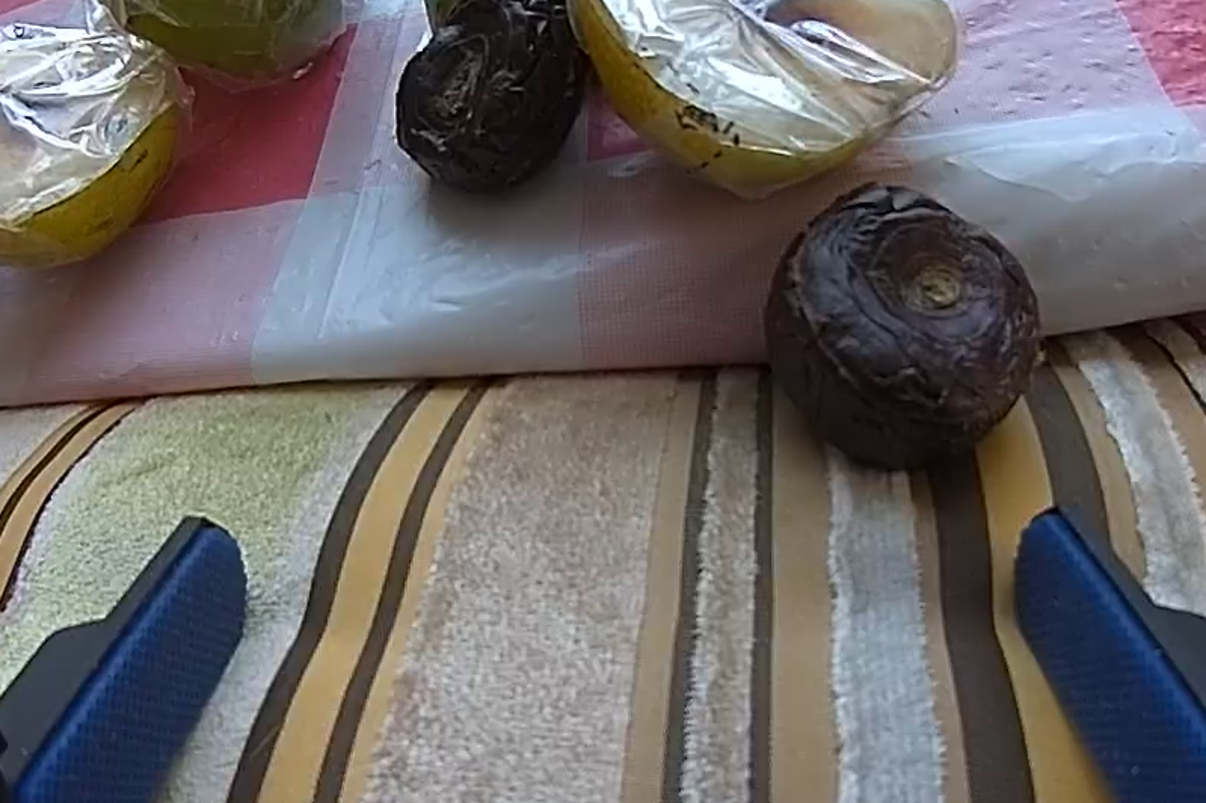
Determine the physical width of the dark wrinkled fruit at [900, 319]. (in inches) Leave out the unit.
1.5
